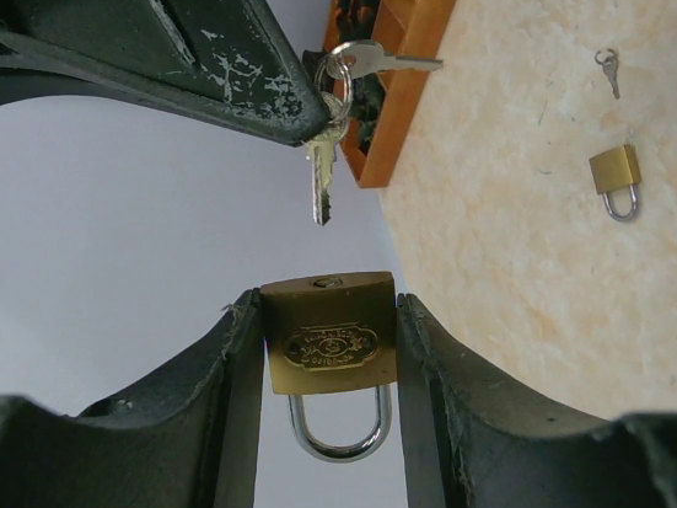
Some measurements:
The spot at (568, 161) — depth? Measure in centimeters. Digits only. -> 47.4
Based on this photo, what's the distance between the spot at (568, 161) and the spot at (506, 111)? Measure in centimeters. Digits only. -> 10.0
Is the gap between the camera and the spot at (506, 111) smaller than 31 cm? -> no
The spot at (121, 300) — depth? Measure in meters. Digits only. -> 0.721
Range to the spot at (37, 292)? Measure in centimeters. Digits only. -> 69.7
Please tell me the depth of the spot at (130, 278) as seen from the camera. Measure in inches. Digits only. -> 29.0
